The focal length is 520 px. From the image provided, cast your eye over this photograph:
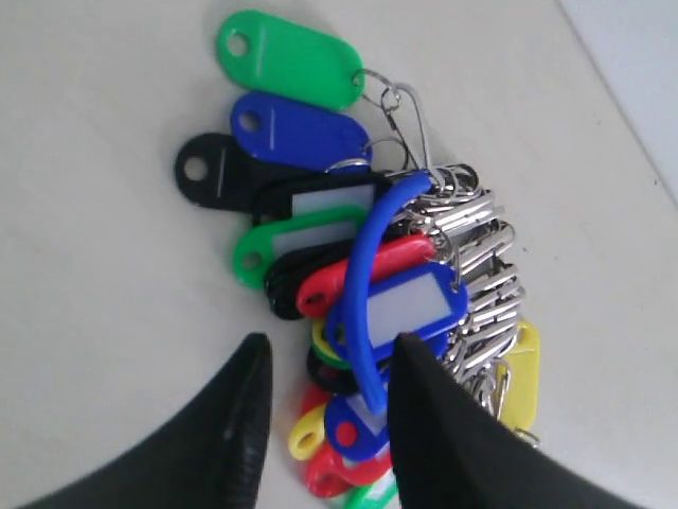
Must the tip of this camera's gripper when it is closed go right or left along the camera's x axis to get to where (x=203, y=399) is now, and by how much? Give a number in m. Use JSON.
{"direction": "left", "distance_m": 0.021}

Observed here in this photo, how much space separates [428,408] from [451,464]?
0.01m

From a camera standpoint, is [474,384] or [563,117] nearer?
[474,384]

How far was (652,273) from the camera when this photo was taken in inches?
10.19

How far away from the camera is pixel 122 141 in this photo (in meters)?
0.14

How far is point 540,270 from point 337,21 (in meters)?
0.13

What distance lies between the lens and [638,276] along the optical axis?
253mm

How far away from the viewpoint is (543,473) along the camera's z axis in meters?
0.07

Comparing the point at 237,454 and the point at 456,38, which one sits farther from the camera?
the point at 456,38

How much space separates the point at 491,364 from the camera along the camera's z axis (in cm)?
19.7

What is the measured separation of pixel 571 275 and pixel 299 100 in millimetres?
147

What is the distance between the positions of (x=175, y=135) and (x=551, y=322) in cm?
17.3

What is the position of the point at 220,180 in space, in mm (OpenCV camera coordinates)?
(-33, -15, 150)

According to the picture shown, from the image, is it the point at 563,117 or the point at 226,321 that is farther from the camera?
the point at 563,117

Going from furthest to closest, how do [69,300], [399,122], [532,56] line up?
1. [532,56]
2. [399,122]
3. [69,300]

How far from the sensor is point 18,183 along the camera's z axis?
0.430 ft

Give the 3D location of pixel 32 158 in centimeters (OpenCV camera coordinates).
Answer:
(-7.6, -1.9, 13.2)

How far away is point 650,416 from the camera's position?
0.27 m

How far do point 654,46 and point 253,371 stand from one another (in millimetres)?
196

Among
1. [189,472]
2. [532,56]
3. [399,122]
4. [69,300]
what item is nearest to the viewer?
[189,472]

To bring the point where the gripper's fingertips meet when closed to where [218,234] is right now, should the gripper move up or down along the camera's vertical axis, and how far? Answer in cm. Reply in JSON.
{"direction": "up", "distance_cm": 3.1}

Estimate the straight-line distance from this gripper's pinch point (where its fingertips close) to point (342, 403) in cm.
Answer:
4.6

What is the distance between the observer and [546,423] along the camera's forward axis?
231 millimetres

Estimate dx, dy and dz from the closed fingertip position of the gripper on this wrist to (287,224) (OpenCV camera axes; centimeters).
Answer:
(-1.4, -3.5, 3.6)

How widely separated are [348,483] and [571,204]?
0.479ft

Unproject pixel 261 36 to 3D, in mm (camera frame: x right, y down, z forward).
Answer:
(-22, -57, 152)

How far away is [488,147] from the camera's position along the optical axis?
0.20 metres
